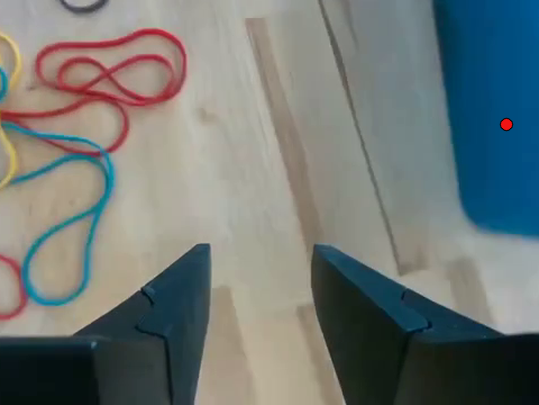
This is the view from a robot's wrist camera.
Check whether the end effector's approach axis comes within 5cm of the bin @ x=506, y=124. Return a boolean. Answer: False
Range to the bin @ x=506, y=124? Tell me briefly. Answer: 15.9cm or so.
